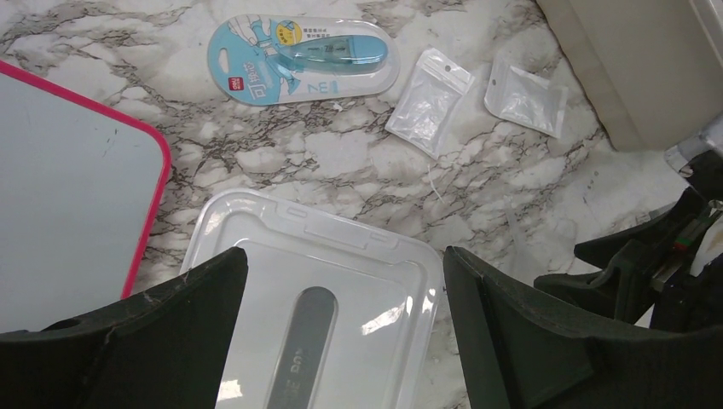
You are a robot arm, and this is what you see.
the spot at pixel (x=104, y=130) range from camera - 0.224 m.
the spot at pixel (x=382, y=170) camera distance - 0.341 m.
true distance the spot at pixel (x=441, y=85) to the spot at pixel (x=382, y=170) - 0.104 m.
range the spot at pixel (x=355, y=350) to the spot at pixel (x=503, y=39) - 0.345 m.
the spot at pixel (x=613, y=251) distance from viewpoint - 0.295 m.
